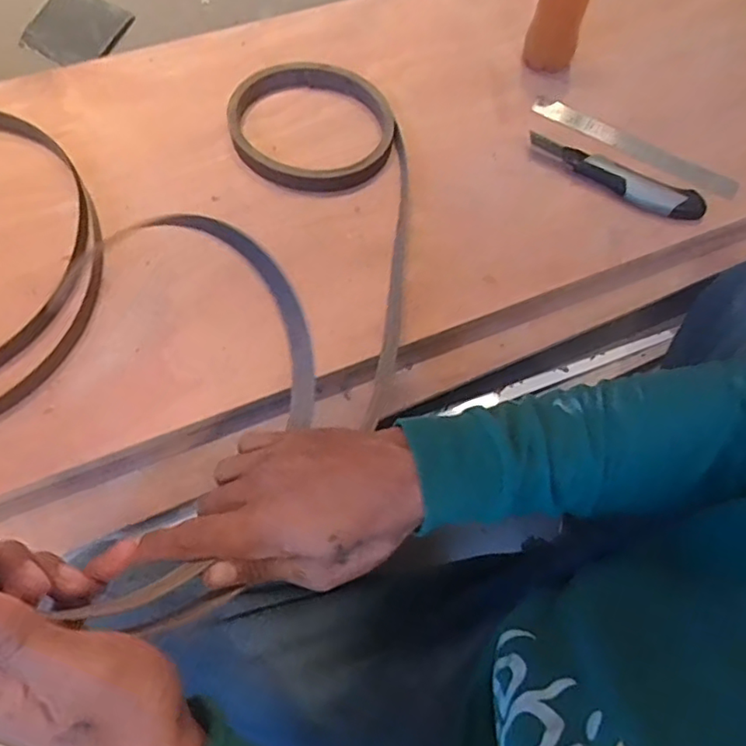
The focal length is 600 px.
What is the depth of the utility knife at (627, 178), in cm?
62.5
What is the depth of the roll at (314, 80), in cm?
64.5
